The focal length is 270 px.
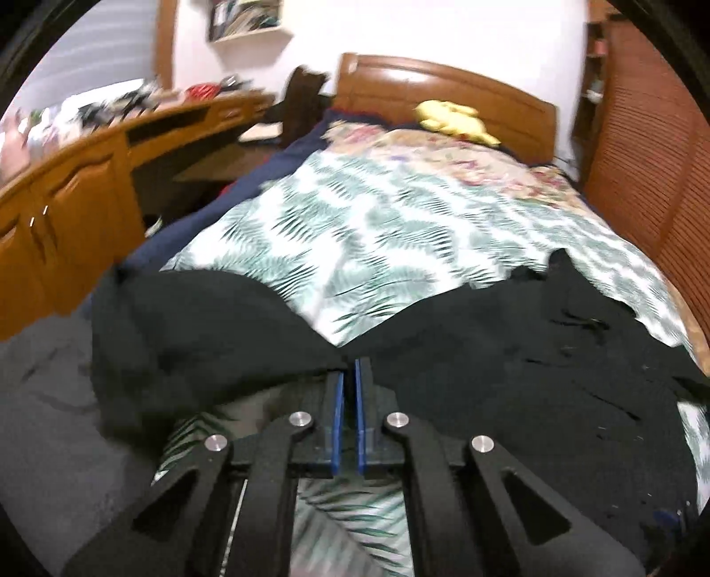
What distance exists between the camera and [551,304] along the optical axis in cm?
31.6

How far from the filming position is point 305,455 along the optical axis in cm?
6.6

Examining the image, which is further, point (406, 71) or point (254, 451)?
point (406, 71)

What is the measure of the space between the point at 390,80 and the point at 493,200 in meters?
1.160

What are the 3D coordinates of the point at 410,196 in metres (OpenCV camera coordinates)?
(0.130, -0.223, 0.575)

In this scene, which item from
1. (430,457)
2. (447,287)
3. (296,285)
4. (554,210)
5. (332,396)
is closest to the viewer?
(430,457)

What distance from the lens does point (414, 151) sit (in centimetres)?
103.0

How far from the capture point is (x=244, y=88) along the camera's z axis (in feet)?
4.517

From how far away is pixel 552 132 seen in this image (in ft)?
3.853

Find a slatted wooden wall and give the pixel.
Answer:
(652, 147)

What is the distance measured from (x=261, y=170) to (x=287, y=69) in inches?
52.56

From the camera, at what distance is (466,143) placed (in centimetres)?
116.6

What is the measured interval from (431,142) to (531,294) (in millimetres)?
1102

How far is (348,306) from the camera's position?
0.972ft

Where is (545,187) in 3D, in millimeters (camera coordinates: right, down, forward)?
(914, -516, 981)

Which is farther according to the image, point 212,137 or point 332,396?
point 212,137

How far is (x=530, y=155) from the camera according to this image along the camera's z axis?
1.276 meters

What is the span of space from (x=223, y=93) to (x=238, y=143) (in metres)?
0.635
